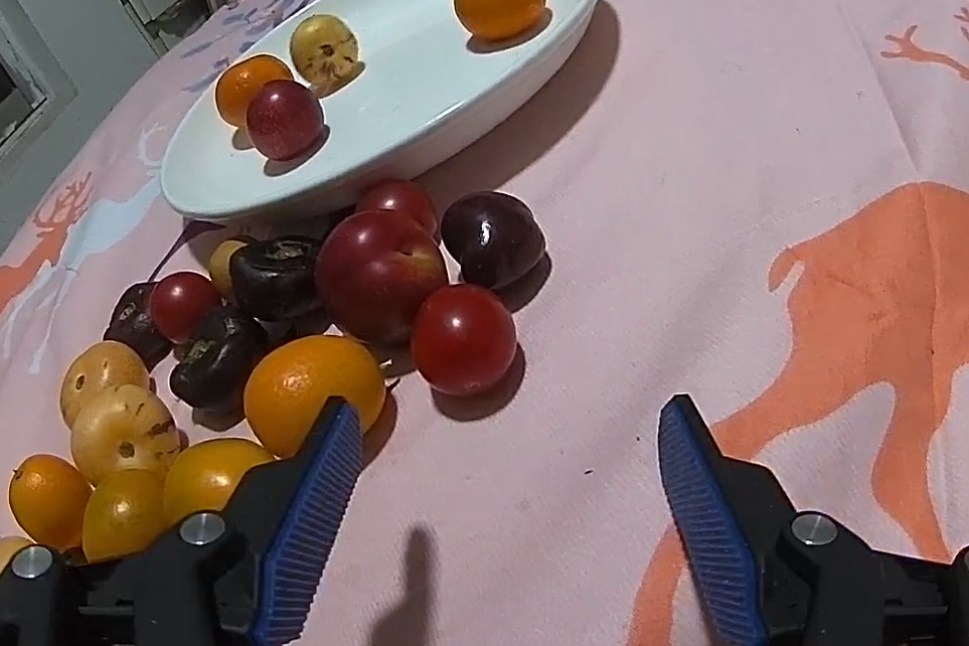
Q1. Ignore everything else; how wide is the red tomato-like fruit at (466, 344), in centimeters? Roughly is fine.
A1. About 3 cm

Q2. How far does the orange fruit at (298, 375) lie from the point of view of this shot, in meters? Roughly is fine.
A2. About 0.16 m

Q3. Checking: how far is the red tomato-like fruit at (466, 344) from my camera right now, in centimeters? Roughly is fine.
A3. About 16 cm

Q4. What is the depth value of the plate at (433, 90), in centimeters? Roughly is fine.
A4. About 29 cm

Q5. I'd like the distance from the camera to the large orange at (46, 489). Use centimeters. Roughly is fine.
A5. About 16 cm

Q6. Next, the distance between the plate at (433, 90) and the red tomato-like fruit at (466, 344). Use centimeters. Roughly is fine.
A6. About 17 cm

